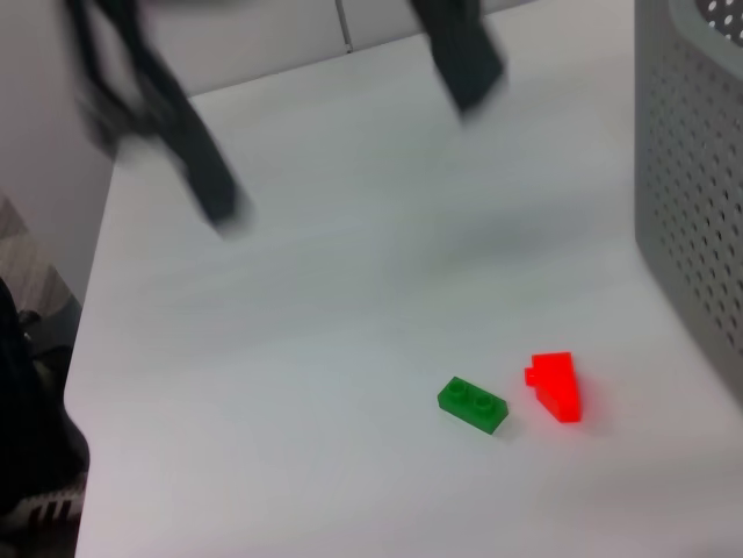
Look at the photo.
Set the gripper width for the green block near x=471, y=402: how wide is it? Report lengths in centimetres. 1.8
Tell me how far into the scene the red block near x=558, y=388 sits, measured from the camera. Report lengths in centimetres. 33.0
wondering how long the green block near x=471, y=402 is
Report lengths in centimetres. 3.3
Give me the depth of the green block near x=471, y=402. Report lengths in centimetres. 34.0
